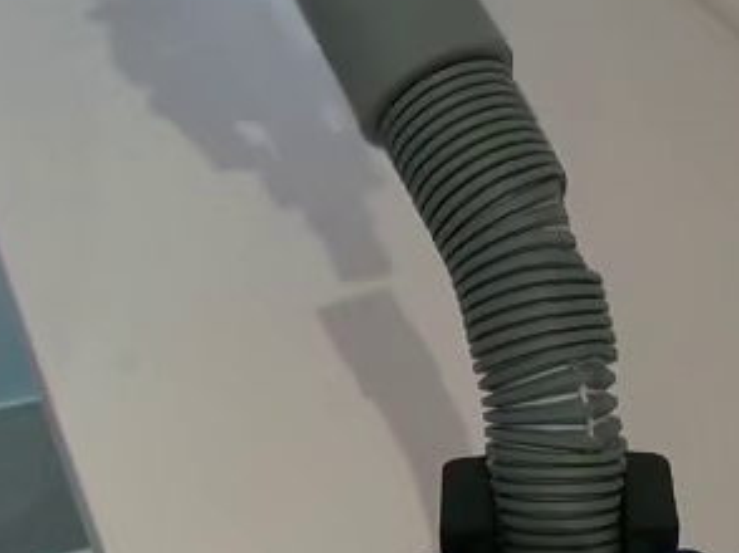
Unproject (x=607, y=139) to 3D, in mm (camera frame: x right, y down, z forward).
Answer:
(122, -70, 503)

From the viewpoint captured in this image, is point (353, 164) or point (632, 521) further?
point (353, 164)

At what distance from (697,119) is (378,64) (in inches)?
15.89

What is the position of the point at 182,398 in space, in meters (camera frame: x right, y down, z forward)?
(-0.058, 0.039, 0.323)

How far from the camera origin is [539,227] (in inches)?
6.65

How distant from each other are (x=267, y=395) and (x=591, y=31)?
366mm

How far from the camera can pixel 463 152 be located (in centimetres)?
17.5

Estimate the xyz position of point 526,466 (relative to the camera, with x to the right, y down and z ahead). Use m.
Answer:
(0.027, 0.032, 0.165)

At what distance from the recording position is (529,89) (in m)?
0.53

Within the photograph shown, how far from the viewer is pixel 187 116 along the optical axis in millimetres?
442

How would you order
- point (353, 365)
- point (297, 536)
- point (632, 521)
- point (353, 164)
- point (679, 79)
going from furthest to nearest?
point (679, 79) > point (353, 164) > point (353, 365) > point (297, 536) > point (632, 521)

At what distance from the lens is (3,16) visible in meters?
0.48

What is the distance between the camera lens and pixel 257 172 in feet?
1.38

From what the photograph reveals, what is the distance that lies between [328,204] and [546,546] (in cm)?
26.3

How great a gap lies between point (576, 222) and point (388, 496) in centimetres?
18.7

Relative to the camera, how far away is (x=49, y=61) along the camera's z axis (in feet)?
1.50

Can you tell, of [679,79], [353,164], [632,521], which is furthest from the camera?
[679,79]

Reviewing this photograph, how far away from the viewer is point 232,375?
0.33 meters

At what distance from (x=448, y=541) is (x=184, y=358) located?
0.619 feet

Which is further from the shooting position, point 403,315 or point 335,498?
point 403,315

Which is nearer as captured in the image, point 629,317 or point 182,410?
point 182,410

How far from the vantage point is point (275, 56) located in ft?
1.62

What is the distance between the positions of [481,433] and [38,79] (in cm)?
24.7
